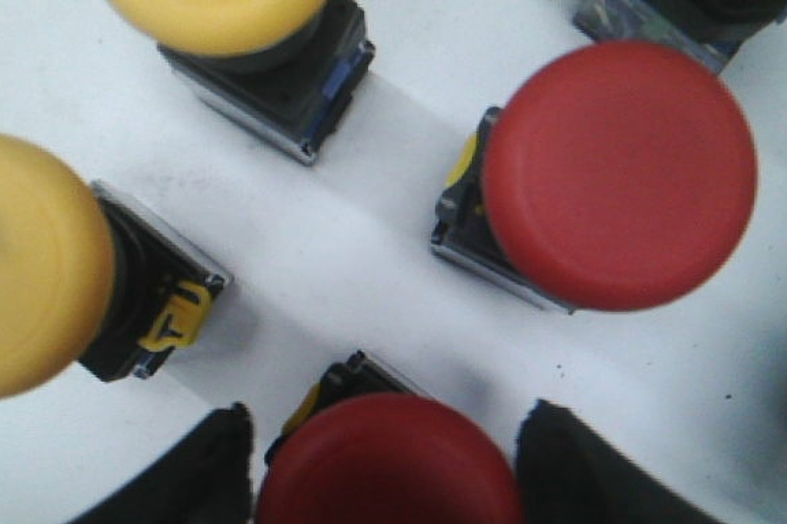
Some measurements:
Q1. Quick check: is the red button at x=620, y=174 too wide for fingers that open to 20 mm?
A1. yep

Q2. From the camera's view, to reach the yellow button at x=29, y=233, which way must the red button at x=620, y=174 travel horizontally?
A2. left

